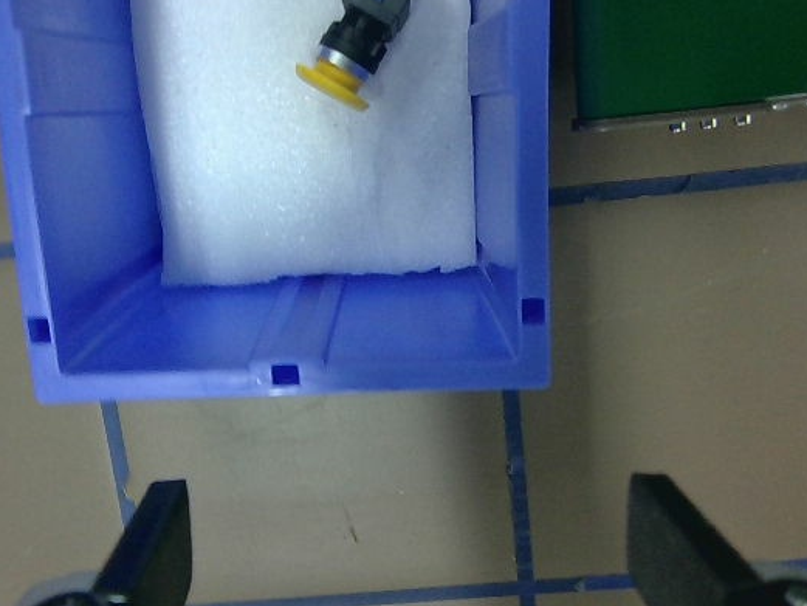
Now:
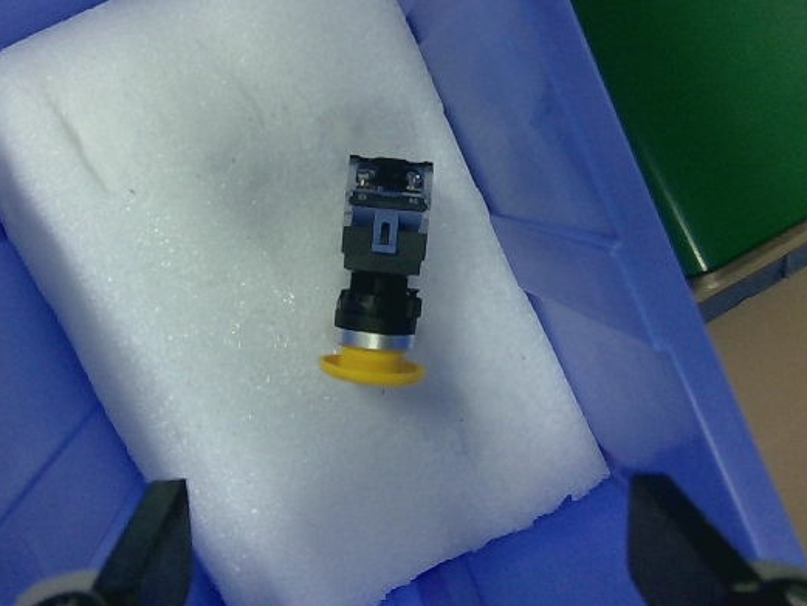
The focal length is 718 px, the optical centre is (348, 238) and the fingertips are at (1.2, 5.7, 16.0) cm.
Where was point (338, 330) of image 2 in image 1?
[319, 47]
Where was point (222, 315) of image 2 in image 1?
[242, 12]
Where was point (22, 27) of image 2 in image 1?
out of view
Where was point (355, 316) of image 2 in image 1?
[335, 38]
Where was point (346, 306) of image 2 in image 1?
[332, 29]
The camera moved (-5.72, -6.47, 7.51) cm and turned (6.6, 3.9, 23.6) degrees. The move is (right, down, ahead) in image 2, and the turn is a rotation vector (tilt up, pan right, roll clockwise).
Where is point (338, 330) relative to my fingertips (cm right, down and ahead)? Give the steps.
Same point in image 1: (319, 47)
Lens distortion: small
Without the rotation = (319, 47) rotated by (-6.6, -3.9, -23.6) degrees = (216, 167)
Parallax in y = 167 - 330 = -163 px
Pixels from centre = 167 - 238 = -71 px
Depth = (focal length * move down - pixels from centre * move ahead) / parallax = (718 * (-6.47) - (-71) * 7.51) / (-163) = (-4645.46 - (-533.21)) / (-163) = -4112.25 / (-163) = 25.2 cm
Right of the camera = (x - centre x) * depth / focal length = (338 - 348) * 25.2 / 718 = -0.4 cm
Down from the camera = (y - centre y) * depth / focal length = (330 - 238) * 25.2 / 718 = 3.2 cm
Offset = (right, down, depth) - fingertips = (-0.4, 3.2, 25.2) - (1.2, 5.7, 16.0) = (-1.6, -2.5, 9.2) cm
Between the fingers? no
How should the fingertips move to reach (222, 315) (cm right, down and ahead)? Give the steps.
Same point in image 1: (242, 12)
Lens distortion: small
Without the rotation = (242, 12) rotated by (-6.6, -3.9, -23.6) degrees = (131, 165)
Parallax in y = 165 - 315 = -150 px
Pixels from centre = 165 - 238 = -73 px
Depth = (focal length * move down - pixels from centre * move ahead) / parallax = (718 * (-6.47) - (-73) * 7.51) / (-150) = (-4645.46 - (-548.23)) / (-150) = -4097.23 / (-150) = 27.3 cm
Right of the camera = (x - centre x) * depth / focal length = (222 - 348) * 27.3 / 718 = -4.8 cm
Down from the camera = (y - centre y) * depth / focal length = (315 - 238) * 27.3 / 718 = 2.9 cm
Offset = (right, down, depth) - fingertips = (-4.8, 2.9, 27.3) - (1.2, 5.7, 16.0) = (-6.0, -2.8, 11.3) cm
Between the fingers? no
